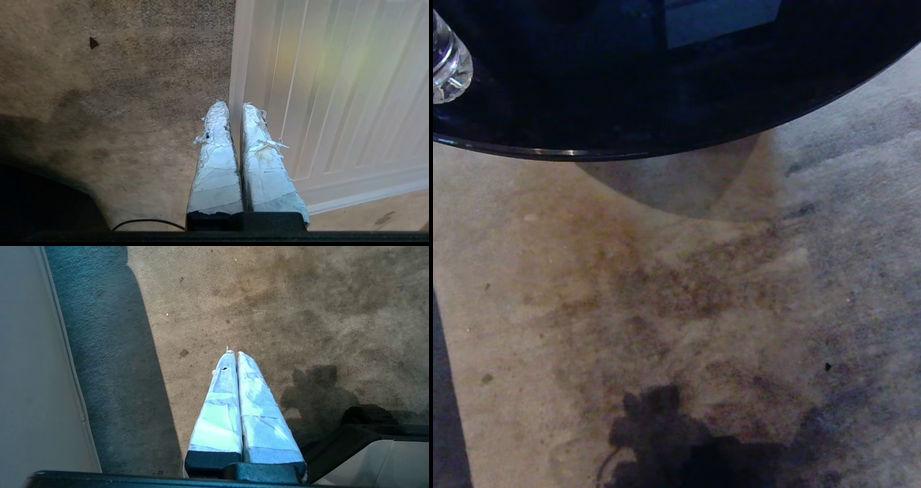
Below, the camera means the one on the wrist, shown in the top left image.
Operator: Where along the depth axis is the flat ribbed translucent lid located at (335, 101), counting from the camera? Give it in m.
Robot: 0.231 m.
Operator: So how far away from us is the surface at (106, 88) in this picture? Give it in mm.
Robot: 329 mm.
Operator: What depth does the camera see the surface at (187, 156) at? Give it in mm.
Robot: 428 mm.
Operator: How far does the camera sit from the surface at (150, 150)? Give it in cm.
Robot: 41.2 cm.
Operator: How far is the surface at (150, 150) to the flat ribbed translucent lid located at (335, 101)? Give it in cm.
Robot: 32.2 cm.
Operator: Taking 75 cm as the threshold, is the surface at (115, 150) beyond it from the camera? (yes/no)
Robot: No.
